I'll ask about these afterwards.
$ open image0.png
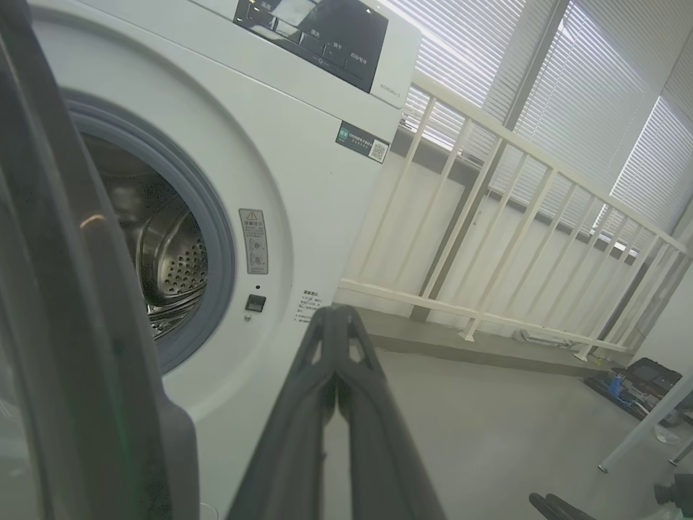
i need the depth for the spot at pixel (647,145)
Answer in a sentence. In camera coordinates, the spot at pixel (647,145) has a depth of 5.0 ft.
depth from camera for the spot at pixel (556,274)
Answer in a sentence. The spot at pixel (556,274) lies at roughly 5.1 ft from the camera.
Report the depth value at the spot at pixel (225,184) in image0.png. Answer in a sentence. Relative to the camera, the spot at pixel (225,184) in image0.png sits at a depth of 1.1 ft.
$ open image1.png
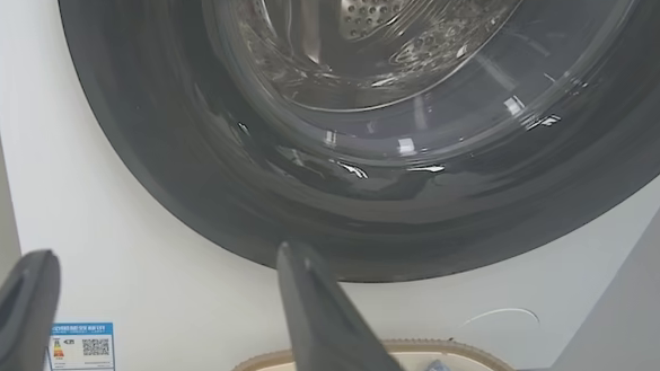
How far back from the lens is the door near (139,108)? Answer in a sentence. The door near (139,108) appears at a camera distance of 1.0 ft.
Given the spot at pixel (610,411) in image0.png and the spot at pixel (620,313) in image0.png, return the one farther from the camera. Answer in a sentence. In terms of distance to the camera, between the spot at pixel (610,411) in image0.png and the spot at pixel (620,313) in image0.png the larger belongs to the spot at pixel (620,313) in image0.png.
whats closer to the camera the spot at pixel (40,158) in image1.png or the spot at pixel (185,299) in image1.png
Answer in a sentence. The nearer to the camera, of the spot at pixel (40,158) in image1.png and the spot at pixel (185,299) in image1.png, is the spot at pixel (40,158) in image1.png.
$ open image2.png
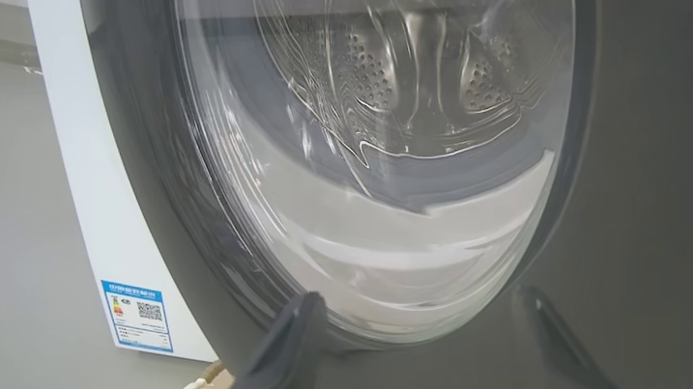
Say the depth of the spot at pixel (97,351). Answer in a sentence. Seen from the camera, the spot at pixel (97,351) lies at a depth of 1.8 ft.
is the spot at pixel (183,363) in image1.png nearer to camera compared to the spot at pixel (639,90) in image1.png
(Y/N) N
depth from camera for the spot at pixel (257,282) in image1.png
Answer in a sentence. In camera coordinates, the spot at pixel (257,282) in image1.png has a depth of 1.5 ft.
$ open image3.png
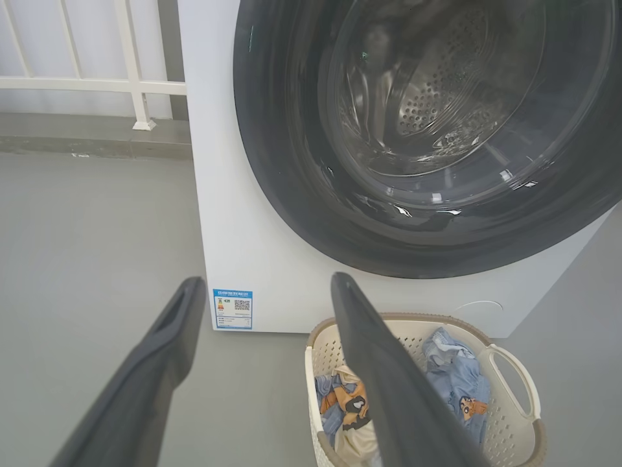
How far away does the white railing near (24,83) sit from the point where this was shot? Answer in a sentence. The camera is separated from the white railing near (24,83) by 2.2 ft.
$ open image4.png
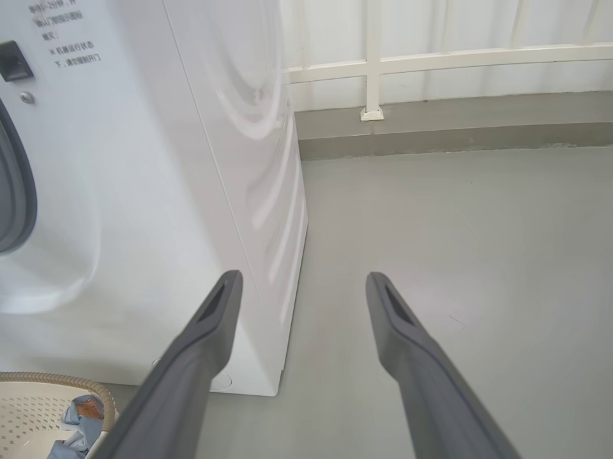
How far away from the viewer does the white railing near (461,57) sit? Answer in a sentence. The depth of the white railing near (461,57) is 2.7 ft.
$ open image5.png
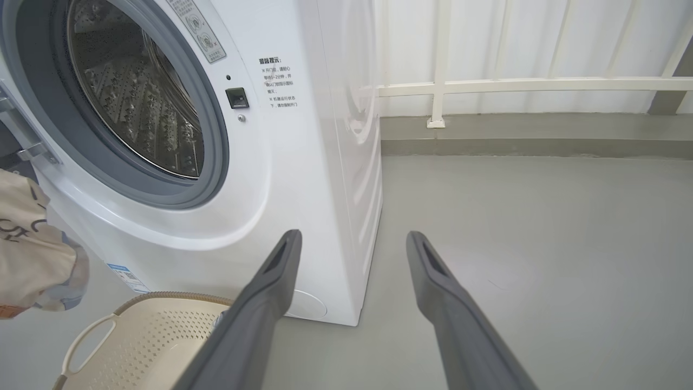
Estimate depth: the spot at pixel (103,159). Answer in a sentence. Measured from the camera, the spot at pixel (103,159) is 1.3 ft away.
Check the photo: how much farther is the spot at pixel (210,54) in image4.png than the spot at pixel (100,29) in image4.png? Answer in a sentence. The offset in depth of the spot at pixel (210,54) in image4.png relative to the spot at pixel (100,29) in image4.png is 0.3 ft.
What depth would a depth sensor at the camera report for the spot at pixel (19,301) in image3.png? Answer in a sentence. The distance between the lens and the spot at pixel (19,301) in image3.png is 1.5 ft.
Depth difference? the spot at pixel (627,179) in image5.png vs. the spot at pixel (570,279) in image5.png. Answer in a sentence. Subtracting the depth of the spot at pixel (570,279) in image5.png from that of the spot at pixel (627,179) in image5.png gives 0.7 ft.
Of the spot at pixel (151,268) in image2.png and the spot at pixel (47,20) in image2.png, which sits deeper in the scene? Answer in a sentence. Of the spot at pixel (151,268) in image2.png and the spot at pixel (47,20) in image2.png, the one farther from the camera is the spot at pixel (151,268) in image2.png.
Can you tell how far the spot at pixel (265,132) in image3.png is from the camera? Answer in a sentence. The spot at pixel (265,132) in image3.png lies at roughly 1.0 ft from the camera.
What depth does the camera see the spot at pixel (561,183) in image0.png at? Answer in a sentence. The depth of the spot at pixel (561,183) in image0.png is 4.5 ft.
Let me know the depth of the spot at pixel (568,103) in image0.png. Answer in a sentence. The camera depth at the spot at pixel (568,103) in image0.png is 4.3 ft.
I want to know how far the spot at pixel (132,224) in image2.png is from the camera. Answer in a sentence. The estimated depth of the spot at pixel (132,224) in image2.png from the camera is 1.5 ft.
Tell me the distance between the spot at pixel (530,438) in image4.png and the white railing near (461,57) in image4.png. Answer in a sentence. The distance from the spot at pixel (530,438) in image4.png to the white railing near (461,57) in image4.png is 2.8 ft.
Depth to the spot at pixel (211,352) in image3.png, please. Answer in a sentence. Looking through the camera, the spot at pixel (211,352) in image3.png is about 1.7 ft away.
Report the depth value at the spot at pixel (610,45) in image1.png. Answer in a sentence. The distance between the lens and the spot at pixel (610,45) in image1.png is 1.4 ft.
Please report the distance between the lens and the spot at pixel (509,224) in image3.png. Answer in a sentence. The spot at pixel (509,224) in image3.png is at a depth of 1.3 ft.
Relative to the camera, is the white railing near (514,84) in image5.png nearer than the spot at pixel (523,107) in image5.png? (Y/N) Y
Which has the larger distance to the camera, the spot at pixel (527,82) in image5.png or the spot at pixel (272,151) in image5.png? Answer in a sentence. Out of the spot at pixel (527,82) in image5.png and the spot at pixel (272,151) in image5.png, the one further from the camera is the spot at pixel (527,82) in image5.png.
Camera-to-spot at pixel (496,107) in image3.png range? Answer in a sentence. The spot at pixel (496,107) in image3.png sits 1.3 ft from the camera.
